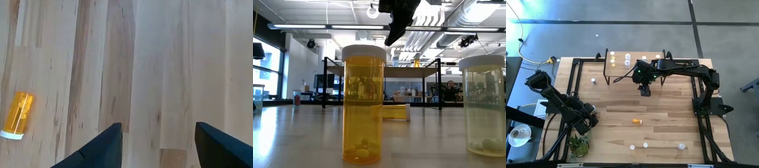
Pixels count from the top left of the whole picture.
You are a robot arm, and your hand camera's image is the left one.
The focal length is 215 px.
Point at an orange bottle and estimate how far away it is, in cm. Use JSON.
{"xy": [18, 115], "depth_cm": 28.8}
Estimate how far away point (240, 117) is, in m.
0.30
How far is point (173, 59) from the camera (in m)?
0.31
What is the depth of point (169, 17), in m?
0.32
